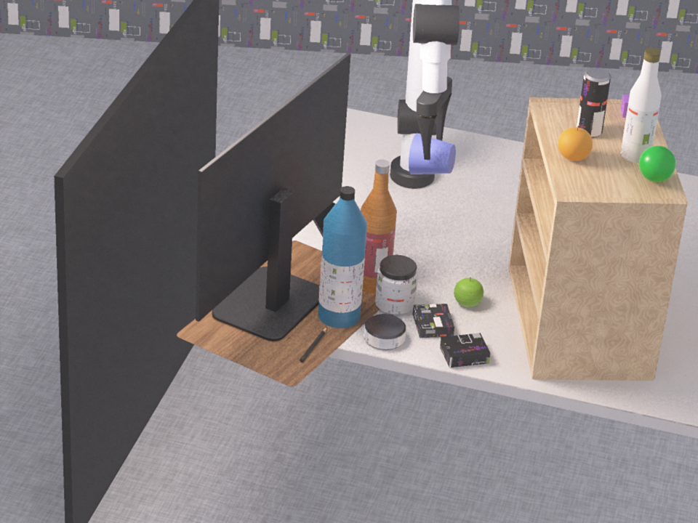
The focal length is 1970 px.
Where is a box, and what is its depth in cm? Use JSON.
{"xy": [464, 350], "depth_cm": 397.5}
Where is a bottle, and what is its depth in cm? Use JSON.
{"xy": [643, 109], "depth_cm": 378.2}
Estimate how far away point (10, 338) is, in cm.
515.6
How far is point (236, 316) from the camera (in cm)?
405.5
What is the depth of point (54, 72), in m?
6.324
